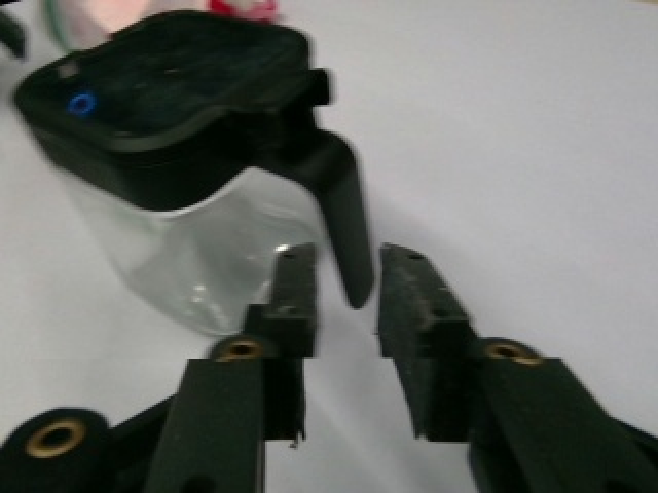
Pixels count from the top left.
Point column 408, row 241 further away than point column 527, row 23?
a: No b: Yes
a
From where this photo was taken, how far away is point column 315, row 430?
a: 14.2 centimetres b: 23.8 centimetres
a
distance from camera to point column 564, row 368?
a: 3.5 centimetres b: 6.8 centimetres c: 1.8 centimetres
b
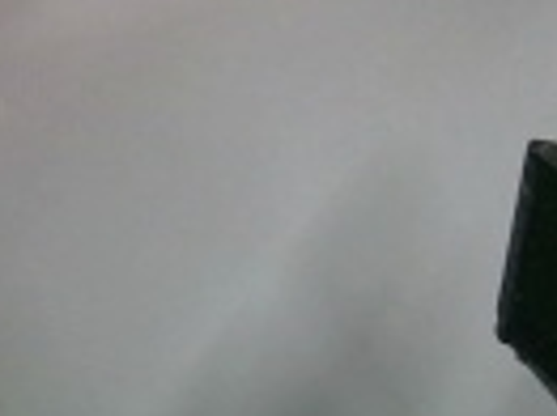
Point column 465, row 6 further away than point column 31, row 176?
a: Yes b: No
a
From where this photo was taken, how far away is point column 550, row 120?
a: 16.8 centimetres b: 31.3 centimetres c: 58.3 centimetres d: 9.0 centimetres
a
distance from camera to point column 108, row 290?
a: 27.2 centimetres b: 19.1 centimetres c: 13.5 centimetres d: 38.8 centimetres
c
